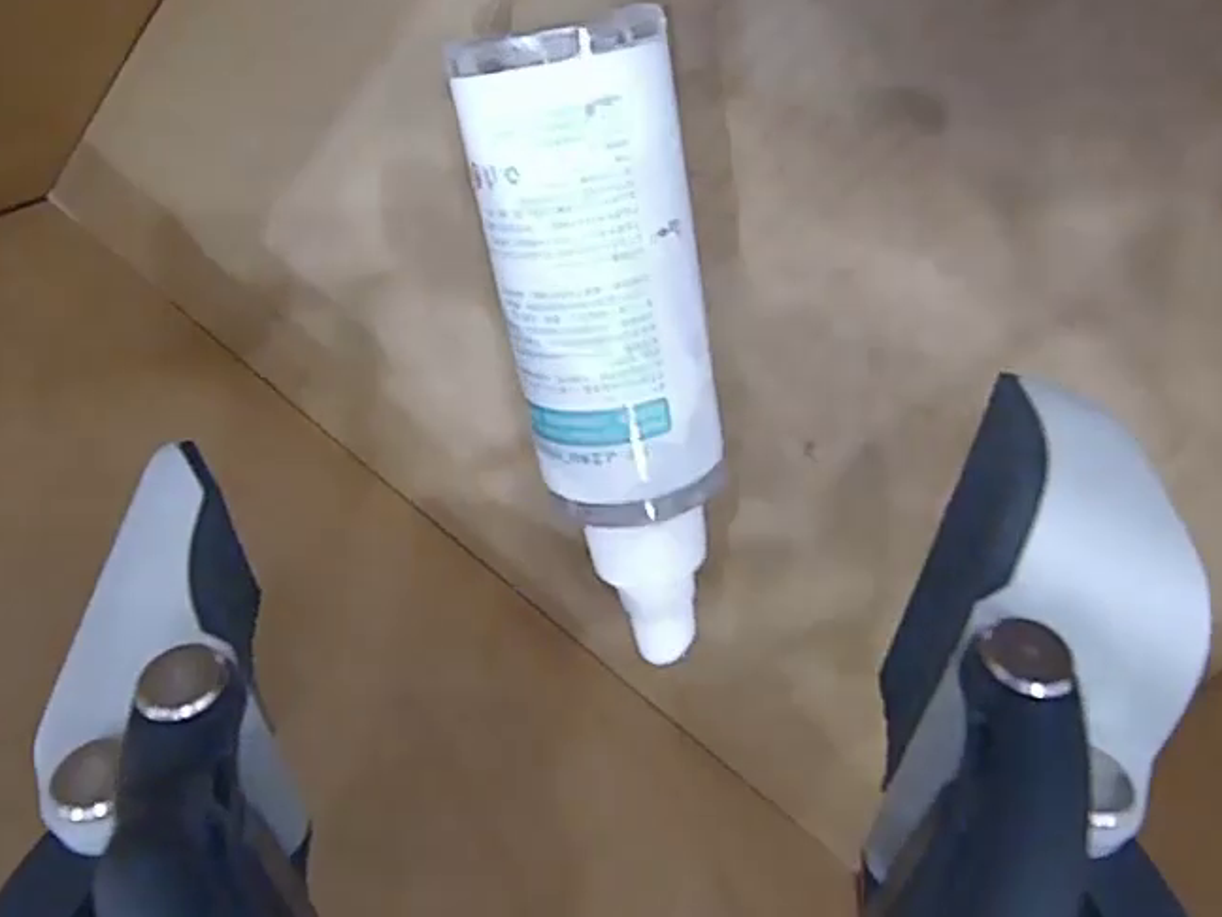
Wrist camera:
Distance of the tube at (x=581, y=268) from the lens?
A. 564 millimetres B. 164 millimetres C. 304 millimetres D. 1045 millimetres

B.

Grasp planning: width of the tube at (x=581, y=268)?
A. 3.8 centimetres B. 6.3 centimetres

A.

